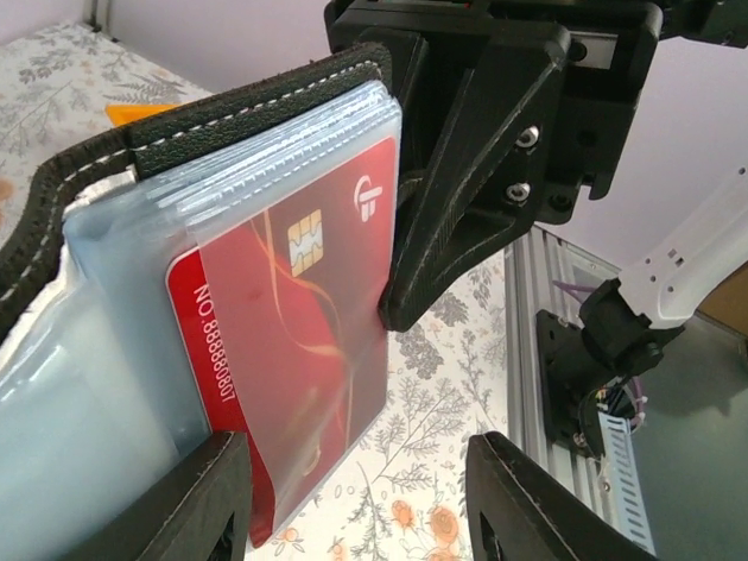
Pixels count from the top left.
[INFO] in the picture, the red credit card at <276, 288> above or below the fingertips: above
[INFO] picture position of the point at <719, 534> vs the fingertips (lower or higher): lower
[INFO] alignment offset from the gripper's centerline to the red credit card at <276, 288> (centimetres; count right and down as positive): [-1, -3]
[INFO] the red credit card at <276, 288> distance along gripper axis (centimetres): 1
